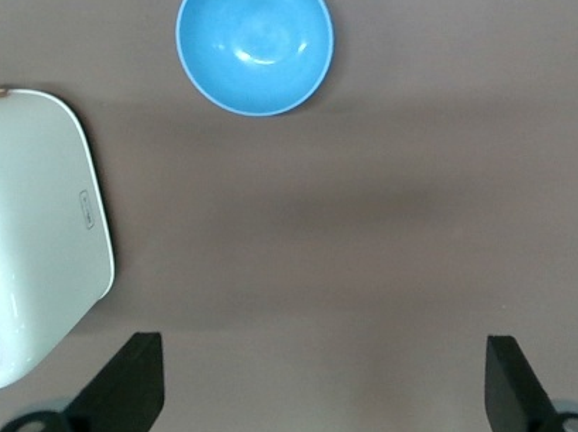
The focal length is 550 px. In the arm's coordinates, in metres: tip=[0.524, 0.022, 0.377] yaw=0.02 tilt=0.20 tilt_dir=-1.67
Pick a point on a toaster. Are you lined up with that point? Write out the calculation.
Toaster: at (7, 232)
Where the gripper would land: (360, 90)
Error right in the picture ≈ -0.266 m
Error up in the picture ≈ -0.073 m
Picture right, in the arm's axes = (cos(yaw), sin(yaw)) = (cos(0.02), sin(0.02)) = (1.000, 0.020)
Picture up, in the arm's axes = (-sin(yaw), cos(yaw)) = (-0.020, 1.000)
Move = error right * picture right + error up * picture up = -0.266 * (1.000, 0.020) + (-0.073) * (-0.020, 1.000) = (-0.265, -0.078) m
Goal = tip + move = (0.524, 0.022) + (-0.265, -0.078) = (0.259, -0.056) m
Length of the move = sqrt((-0.265)^2 + (-0.078)^2) = 0.276 m
Lined up (within 0.02 m)? 0.276 >= 0.02, so no
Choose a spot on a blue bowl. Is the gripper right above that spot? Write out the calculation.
Blue bowl: at (255, 24)
Where the gripper would land: (360, 90)
Error right in the picture ≈ -0.096 m
Error up in the picture ≈ 0.066 m
Picture right, in the arm's axes = (cos(yaw), sin(yaw)) = (cos(0.02), sin(0.02)) = (1.000, 0.020)
Picture up, in the arm's axes = (-sin(yaw), cos(yaw)) = (-0.020, 1.000)
Move = error right * picture right + error up * picture up = -0.096 * (1.000, 0.020) + 0.066 * (-0.020, 1.000) = (-0.097, 0.064) m
Goal = tip + move = (0.524, 0.022) + (-0.097, 0.064) = (0.427, 0.086) m
Length of the move = sqrt((-0.097)^2 + 0.064^2) = 0.116 m
Lined up (within 0.02 m)? 0.116 >= 0.02, so no
